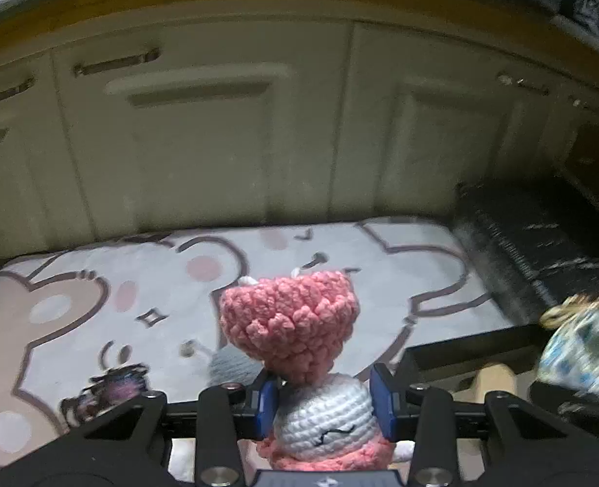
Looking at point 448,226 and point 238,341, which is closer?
point 238,341

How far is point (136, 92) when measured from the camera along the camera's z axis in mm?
370

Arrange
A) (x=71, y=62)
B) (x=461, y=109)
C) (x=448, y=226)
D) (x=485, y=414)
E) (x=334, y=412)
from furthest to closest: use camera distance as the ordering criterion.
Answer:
(x=448, y=226) → (x=461, y=109) → (x=71, y=62) → (x=334, y=412) → (x=485, y=414)

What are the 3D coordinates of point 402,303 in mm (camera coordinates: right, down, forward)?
(123, 71, 421)

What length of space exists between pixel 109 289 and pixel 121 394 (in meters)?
0.186

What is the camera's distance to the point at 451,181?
53.0 cm

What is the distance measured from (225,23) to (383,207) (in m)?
0.348

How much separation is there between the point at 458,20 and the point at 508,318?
377 millimetres

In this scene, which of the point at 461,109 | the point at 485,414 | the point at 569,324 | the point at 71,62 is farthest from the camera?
the point at 461,109

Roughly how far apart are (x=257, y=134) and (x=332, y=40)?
14.7 centimetres

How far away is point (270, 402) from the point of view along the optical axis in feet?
0.375

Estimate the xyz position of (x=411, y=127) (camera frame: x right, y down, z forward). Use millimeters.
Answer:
(148, -161, 463)

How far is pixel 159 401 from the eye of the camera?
3.55 inches

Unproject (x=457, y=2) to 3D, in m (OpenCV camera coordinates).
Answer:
(0.171, -0.285, 0.324)

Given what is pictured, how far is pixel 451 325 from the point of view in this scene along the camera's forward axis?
1.304 feet

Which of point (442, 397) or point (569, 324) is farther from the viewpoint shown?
point (569, 324)

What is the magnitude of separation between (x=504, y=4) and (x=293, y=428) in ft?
1.570

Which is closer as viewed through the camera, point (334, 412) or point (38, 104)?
point (334, 412)

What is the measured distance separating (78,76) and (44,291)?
27.7 cm

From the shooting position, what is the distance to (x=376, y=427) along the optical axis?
12.0cm

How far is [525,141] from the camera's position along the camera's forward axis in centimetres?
49.8

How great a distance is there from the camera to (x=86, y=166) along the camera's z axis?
16.25 inches

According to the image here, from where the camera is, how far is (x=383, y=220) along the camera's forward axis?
21.12 inches
